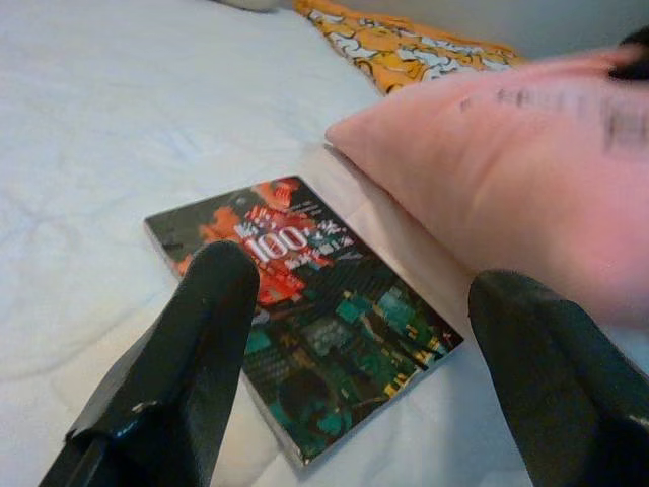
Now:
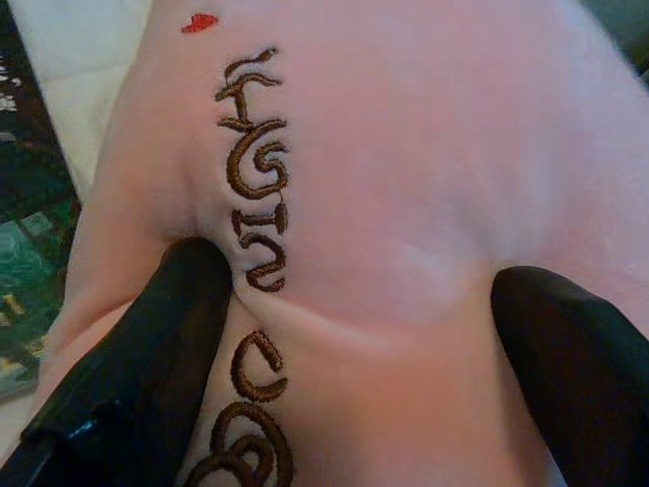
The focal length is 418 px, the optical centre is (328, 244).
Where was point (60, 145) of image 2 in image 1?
[376, 248]
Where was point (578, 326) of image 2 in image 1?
on the gripper
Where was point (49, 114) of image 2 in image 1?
[360, 233]
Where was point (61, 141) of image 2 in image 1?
[374, 245]
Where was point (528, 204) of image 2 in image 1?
out of view
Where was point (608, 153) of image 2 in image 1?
out of view
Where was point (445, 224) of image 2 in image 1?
out of view
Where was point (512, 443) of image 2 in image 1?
out of view
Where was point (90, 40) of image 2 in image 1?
[345, 189]
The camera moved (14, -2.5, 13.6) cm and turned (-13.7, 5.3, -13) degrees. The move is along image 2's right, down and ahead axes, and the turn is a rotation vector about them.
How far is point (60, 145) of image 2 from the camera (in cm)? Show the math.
In image 1: (376, 248)
Lens distortion: small
With the camera's turn undone = (376, 248) rotated by (13.7, -5.3, 13) degrees = (347, 154)
Disparity in x = 347 - 60 = 287 px
Pixels from centre = 347 - 328 = 19 px
Depth = (focal length * move right - pixels from centre * move ahead) / disparity = (418 * 14 - 19 * 13.6) / 287 = (5852 - 258.4) / 287 = 5593.6 / 287 = 19.5 cm
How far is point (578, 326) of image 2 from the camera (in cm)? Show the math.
In image 1: it moves with the camera, so can't triangulate
Depth ~ 7.1 cm
